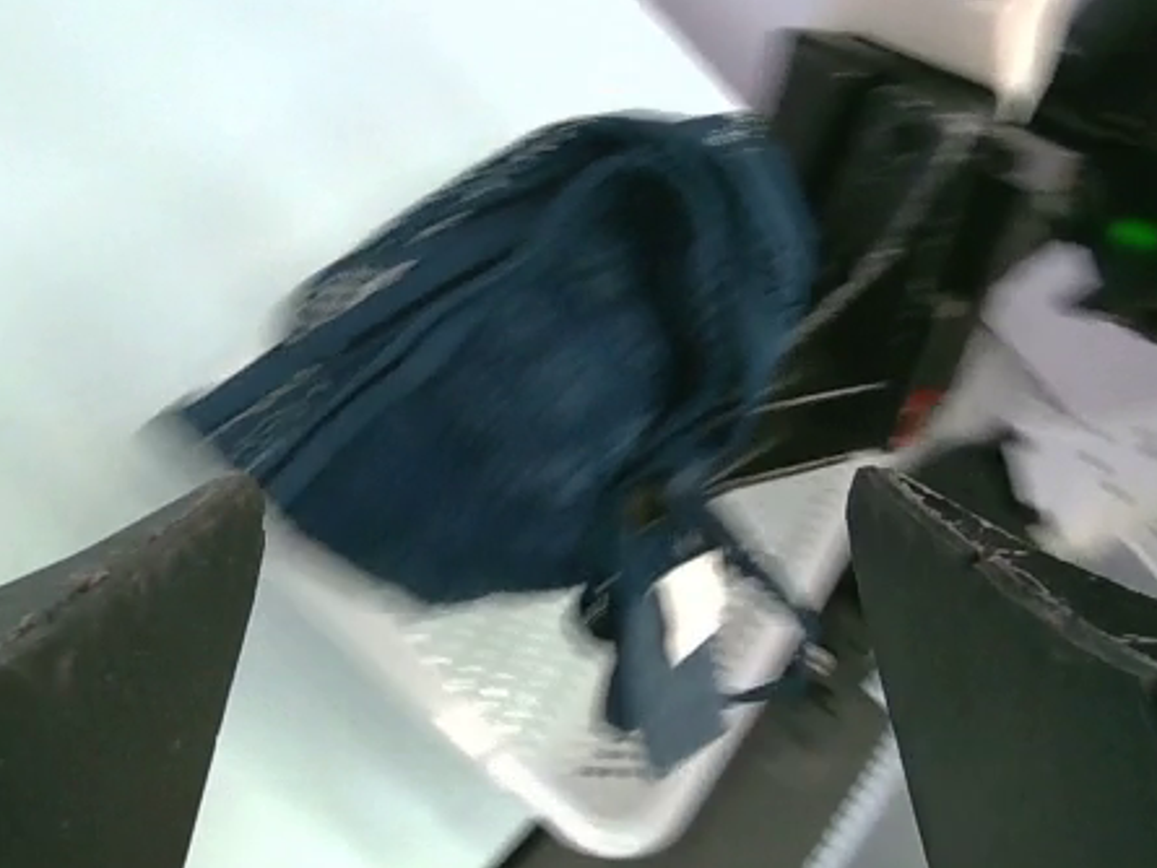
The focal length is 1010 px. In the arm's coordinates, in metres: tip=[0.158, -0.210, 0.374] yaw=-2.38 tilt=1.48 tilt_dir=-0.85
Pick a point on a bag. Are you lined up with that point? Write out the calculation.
Bag: pixel (508, 396)
Going straight down, the gripper lands at: (192, 842)
Error right in the image ~ 0.012 m
Error up in the image ~ 0.047 m
Image right, in the arm's axes = (cos(yaw), sin(yaw)) = (cos(-2.38), sin(-2.38)) = (-0.724, -0.690)
Image up, in the arm's axes = (-sin(yaw), cos(yaw)) = (0.690, -0.724)
Move = error right * image right + error up * image up = 0.012 * (-0.724, -0.690) + 0.047 * (0.690, -0.724) = (0.024, -0.042) m
Goal = tip + move = (0.158, -0.210) + (0.024, -0.042) = (0.182, -0.252) m
Distance to move = sqrt(0.024**2 + (-0.042)**2) = 0.048 m
Lined up (within 0.02 m)? 0.048 >= 0.02, so no
